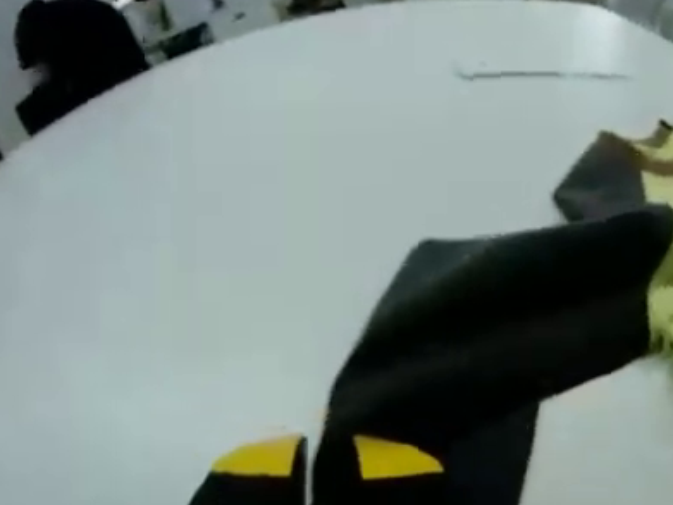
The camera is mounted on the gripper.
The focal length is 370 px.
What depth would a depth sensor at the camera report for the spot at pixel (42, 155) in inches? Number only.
25.3

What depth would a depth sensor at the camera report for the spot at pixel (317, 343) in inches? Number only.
6.8

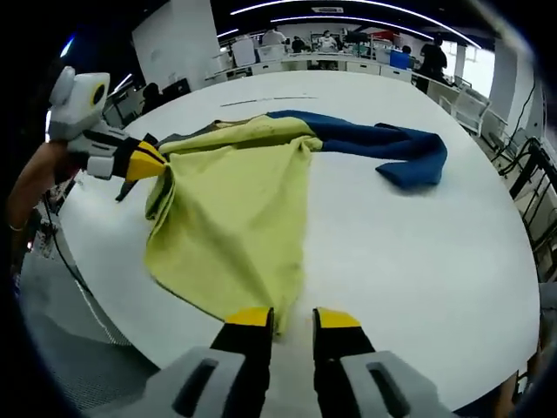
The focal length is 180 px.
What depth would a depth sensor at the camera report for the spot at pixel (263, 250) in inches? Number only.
5.8

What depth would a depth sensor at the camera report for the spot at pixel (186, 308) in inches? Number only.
5.1

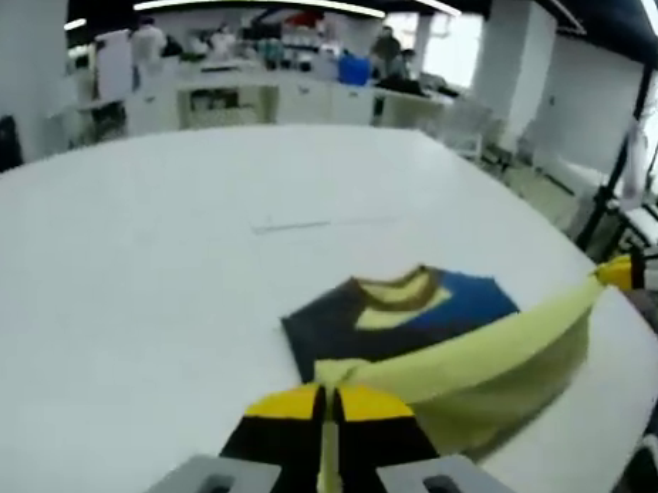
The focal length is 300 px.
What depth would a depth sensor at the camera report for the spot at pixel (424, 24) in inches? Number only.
185.5

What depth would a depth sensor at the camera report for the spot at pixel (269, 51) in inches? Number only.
189.5

